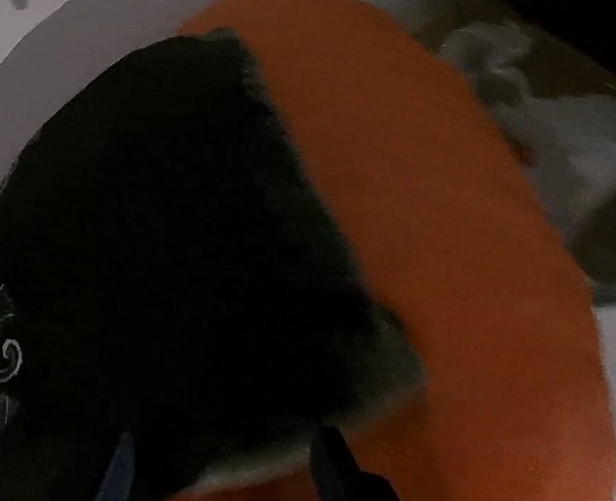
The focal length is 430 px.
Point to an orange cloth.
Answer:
(465, 342)

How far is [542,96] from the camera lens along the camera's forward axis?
421mm

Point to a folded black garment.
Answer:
(150, 271)

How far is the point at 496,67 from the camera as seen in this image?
0.452 metres

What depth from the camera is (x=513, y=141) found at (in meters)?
0.477

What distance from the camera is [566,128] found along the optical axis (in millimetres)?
405

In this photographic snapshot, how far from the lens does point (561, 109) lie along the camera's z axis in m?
0.405
